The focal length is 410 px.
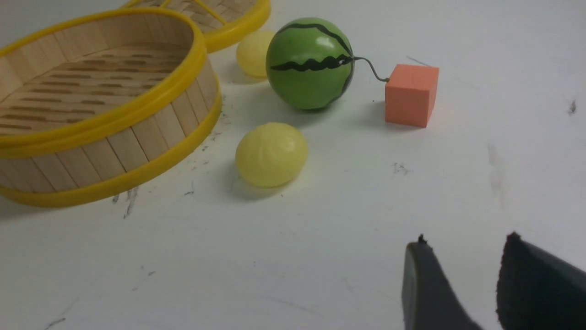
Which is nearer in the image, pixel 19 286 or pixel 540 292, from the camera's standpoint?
pixel 540 292

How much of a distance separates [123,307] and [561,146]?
317mm

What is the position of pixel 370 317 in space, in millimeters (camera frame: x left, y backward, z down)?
(-38, -230, 80)

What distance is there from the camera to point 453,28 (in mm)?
446

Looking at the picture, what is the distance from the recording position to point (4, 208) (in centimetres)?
34.1

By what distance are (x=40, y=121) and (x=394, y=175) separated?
0.31m

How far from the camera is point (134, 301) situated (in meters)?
0.26

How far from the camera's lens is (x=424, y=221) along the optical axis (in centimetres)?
27.1

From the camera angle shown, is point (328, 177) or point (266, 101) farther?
point (266, 101)

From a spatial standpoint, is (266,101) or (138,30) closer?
(266,101)

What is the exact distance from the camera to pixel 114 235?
0.30 meters

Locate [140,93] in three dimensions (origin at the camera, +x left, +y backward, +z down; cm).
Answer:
(15.0, -38.6, -7.3)

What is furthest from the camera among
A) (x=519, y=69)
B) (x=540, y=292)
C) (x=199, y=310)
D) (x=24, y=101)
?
(x=24, y=101)

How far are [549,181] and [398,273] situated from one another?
126mm

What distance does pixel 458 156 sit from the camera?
308 millimetres

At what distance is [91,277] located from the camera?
277mm

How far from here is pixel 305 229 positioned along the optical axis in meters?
0.28

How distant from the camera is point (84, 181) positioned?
319 mm

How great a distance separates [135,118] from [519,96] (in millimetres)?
307

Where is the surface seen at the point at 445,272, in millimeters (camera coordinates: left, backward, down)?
(-83, -242, 58)

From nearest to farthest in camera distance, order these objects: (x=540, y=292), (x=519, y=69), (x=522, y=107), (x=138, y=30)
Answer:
(x=540, y=292) < (x=522, y=107) < (x=519, y=69) < (x=138, y=30)

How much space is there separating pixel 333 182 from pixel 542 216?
137 millimetres

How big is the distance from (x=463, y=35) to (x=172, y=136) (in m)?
0.31
